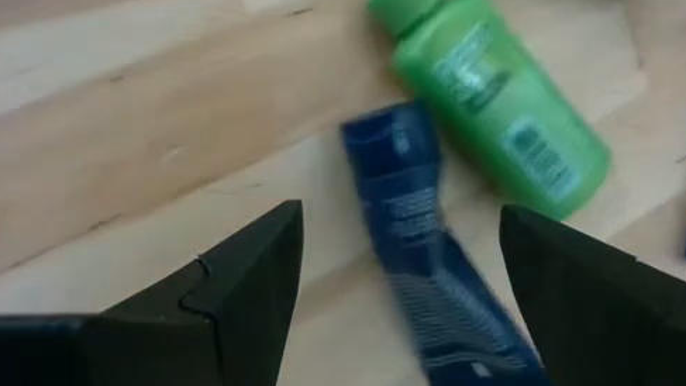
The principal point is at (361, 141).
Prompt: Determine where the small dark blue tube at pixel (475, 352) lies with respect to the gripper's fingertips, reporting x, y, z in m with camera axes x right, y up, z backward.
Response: [0.025, -0.046, -0.030]

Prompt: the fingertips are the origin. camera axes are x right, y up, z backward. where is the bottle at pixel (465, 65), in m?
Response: [0.022, 0.042, -0.030]

